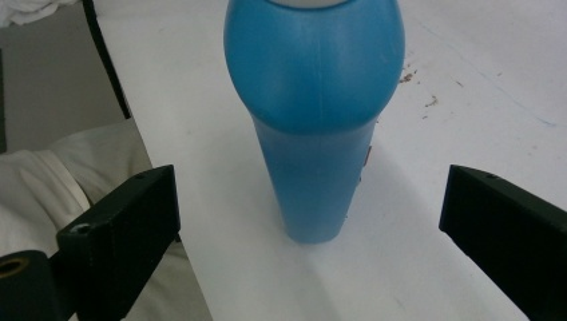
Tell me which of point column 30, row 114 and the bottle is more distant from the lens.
Point column 30, row 114.
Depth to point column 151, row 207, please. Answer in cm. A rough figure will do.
About 8 centimeters.
